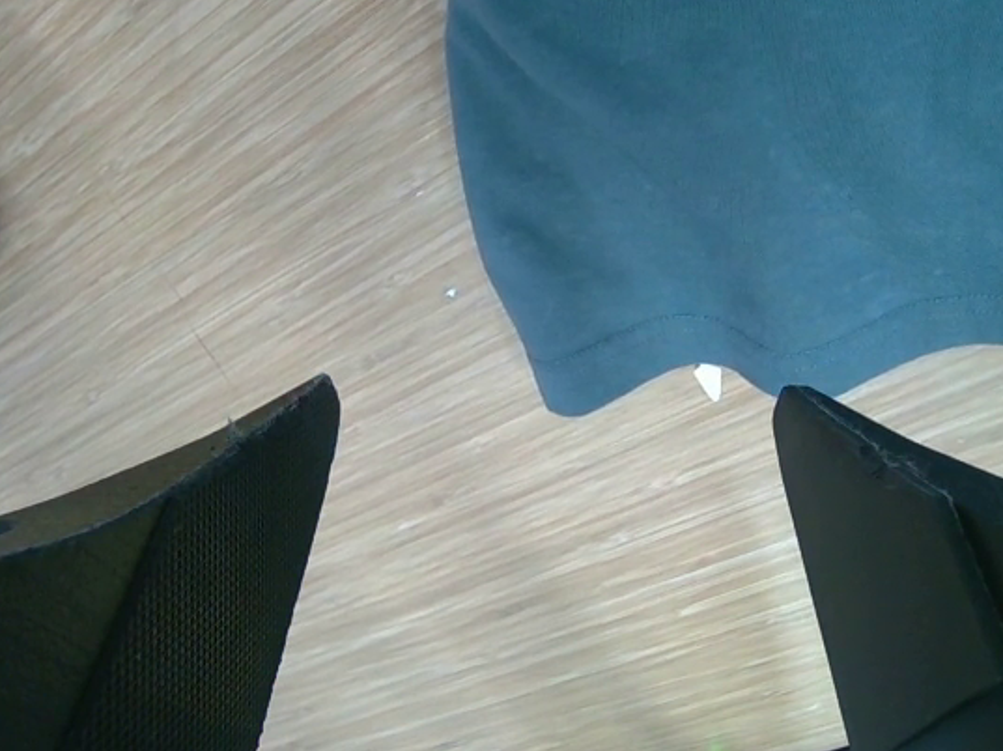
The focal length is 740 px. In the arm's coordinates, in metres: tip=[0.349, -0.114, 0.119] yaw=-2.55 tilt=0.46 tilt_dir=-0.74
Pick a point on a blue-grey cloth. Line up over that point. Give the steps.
Blue-grey cloth: at (783, 109)
Going straight down, the gripper lands at: (597, 252)
Error right in the picture ≈ 0.049 m
Error up in the picture ≈ 0.046 m
Picture right, in the arm's axes = (cos(yaw), sin(yaw)) = (cos(-2.55), sin(-2.55)) = (-0.830, -0.558)
Picture up, in the arm's axes = (-sin(yaw), cos(yaw)) = (0.558, -0.830)
Move = error right · picture right + error up · picture up = 0.049 · (-0.830, -0.558) + 0.046 · (0.558, -0.830) = (-0.015, -0.066) m
Goal = tip + move = (0.349, -0.114) + (-0.015, -0.066) = (0.334, -0.180) m
Length of the move = √((-0.015)² + (-0.066)²) = 0.068 m
Lined up before the move (within 0.02 m)? 0.068 ≥ 0.02, so no
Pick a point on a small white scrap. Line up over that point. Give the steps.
Small white scrap: at (708, 374)
Going straight down, the gripper lands at: (597, 252)
Error right in the picture ≈ 0.039 m
Error up in the picture ≈ -0.055 m
Picture right, in the arm's axes = (cos(yaw), sin(yaw)) = (cos(-2.55), sin(-2.55)) = (-0.830, -0.558)
Picture up, in the arm's axes = (-sin(yaw), cos(yaw)) = (0.558, -0.830)
Move = error right · picture right + error up · picture up = 0.039 · (-0.830, -0.558) + (-0.055) · (0.558, -0.830) = (-0.063, 0.024) m
Goal = tip + move = (0.349, -0.114) + (-0.063, 0.024) = (0.286, -0.090) m
Length of the move = √((-0.063)² + 0.024²) = 0.067 m
Lined up before the move (within 0.02 m)? 0.067 ≥ 0.02, so no
